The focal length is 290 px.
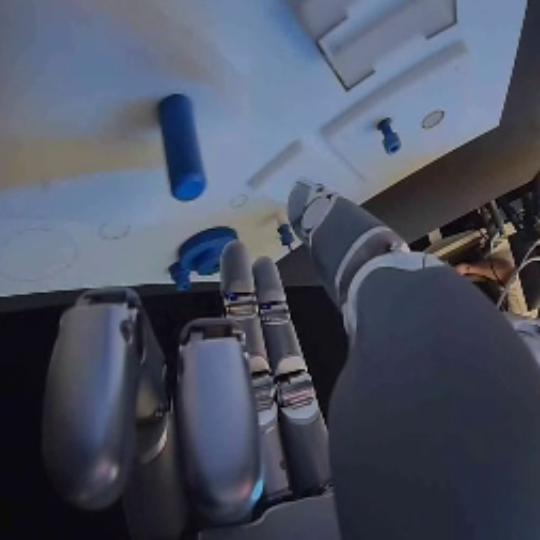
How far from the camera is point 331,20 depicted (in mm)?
106

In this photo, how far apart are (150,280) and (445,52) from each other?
0.312 metres

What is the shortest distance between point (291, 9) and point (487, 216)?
1.593m

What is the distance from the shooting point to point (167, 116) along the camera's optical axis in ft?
0.411

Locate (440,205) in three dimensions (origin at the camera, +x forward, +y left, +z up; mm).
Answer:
(466, -308, 105)

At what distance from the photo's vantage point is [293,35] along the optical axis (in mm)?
127

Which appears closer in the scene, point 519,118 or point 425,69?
point 425,69

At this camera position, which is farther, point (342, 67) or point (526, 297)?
point (526, 297)

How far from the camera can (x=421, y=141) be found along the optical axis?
23.6 cm

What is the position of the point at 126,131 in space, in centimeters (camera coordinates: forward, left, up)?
(13.9, 7.5, 5.8)

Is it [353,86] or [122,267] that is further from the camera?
[122,267]

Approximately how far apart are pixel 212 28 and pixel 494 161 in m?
0.428

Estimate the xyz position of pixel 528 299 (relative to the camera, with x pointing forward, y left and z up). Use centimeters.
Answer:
(108.3, -132.7, -7.8)

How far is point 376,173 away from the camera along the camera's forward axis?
276mm

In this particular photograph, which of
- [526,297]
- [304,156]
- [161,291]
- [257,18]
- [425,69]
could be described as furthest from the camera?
[526,297]

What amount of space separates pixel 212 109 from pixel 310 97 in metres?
0.059

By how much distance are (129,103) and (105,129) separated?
0.054ft

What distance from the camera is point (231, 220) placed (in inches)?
10.64

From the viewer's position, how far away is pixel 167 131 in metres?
0.123

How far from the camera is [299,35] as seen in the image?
12.7 centimetres

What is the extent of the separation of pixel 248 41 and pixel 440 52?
0.121 metres

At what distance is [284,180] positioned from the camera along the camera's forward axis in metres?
0.233

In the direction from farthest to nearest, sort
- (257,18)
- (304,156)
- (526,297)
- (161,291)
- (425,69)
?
(526,297), (161,291), (304,156), (425,69), (257,18)
